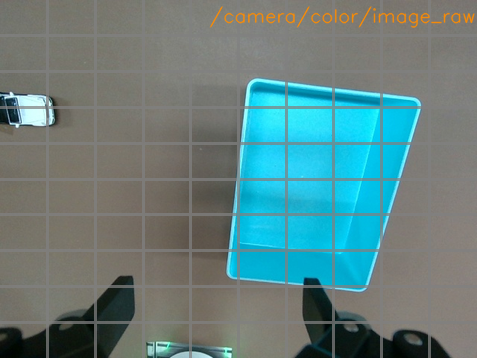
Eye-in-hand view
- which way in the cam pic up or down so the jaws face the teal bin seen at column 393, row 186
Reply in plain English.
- To aim directly at the teal bin seen at column 393, row 186, the end effector must shift, in its own camera frame, up.
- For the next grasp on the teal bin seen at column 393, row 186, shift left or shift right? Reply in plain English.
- The lateral correction needed for the teal bin seen at column 393, row 186 is to the right.
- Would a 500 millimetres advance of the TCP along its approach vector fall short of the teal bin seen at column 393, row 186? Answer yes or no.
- no
